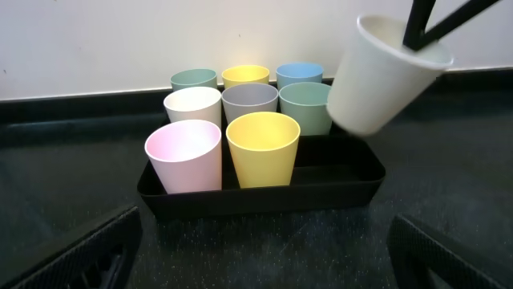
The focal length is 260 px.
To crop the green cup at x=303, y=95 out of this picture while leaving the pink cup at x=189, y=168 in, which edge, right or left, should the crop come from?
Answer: Right.
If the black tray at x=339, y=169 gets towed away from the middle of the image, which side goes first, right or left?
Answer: Right.
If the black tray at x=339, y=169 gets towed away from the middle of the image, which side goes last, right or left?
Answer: Left.
